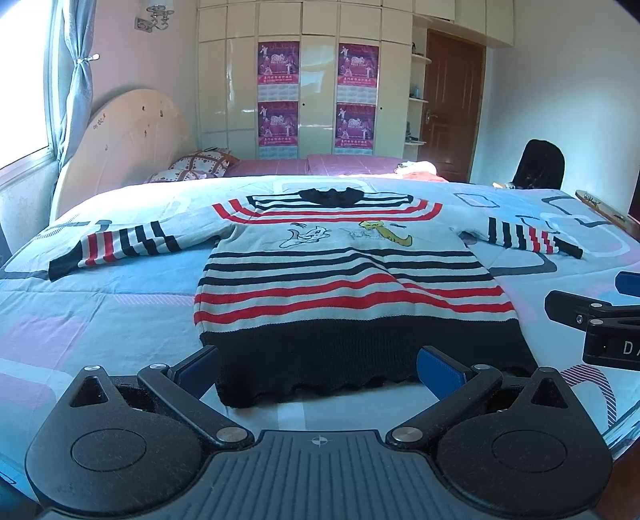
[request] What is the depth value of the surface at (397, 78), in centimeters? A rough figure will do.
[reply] Its depth is about 248 centimeters.
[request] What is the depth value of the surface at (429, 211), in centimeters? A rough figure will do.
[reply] Its depth is about 63 centimeters.
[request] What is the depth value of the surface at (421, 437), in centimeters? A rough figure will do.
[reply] Its depth is about 6 centimeters.
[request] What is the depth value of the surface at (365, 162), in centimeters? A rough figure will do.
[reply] Its depth is about 217 centimeters.
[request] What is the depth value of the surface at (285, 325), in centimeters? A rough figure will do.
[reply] Its depth is about 32 centimeters.
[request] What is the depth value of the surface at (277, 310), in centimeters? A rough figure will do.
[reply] Its depth is about 34 centimeters.
